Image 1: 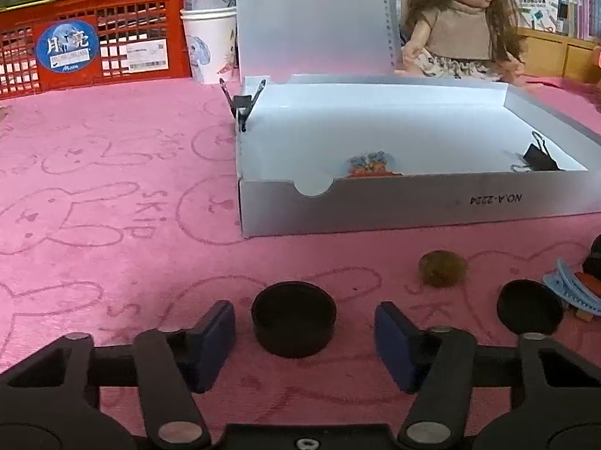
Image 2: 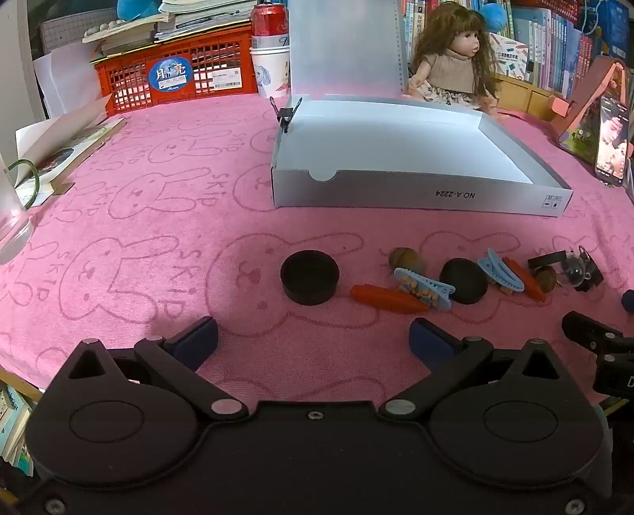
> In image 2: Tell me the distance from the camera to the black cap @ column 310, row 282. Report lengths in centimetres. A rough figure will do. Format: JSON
{"value_cm": 17}
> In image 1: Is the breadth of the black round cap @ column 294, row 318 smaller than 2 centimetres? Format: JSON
{"value": false}
